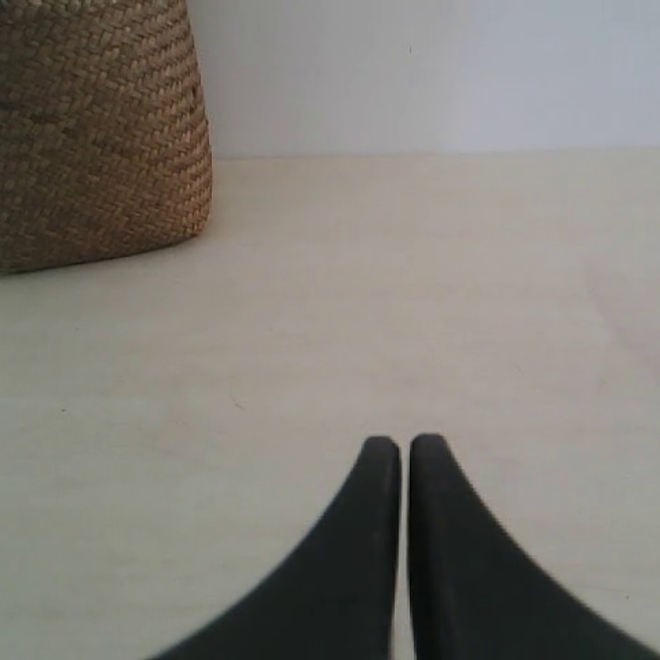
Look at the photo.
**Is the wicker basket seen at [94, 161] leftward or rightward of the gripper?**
Left.

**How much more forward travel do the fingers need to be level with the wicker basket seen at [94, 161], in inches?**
14.6 inches.

